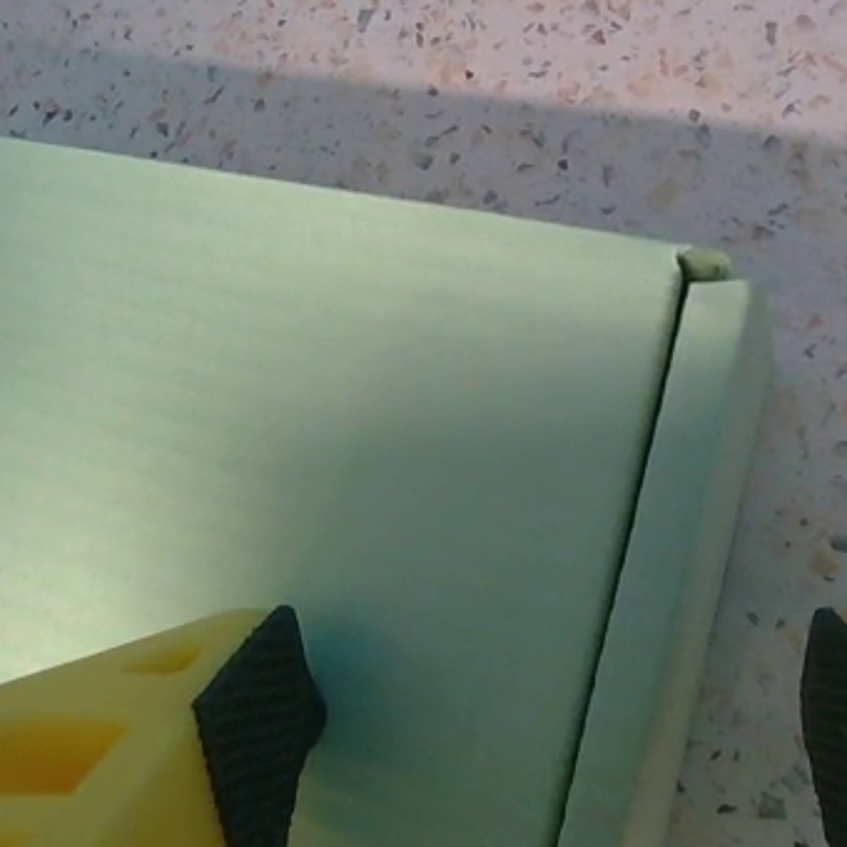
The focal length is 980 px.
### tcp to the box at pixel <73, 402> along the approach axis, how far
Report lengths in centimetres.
2.5 centimetres

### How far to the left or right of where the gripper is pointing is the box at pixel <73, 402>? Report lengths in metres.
Left by 0.054 metres

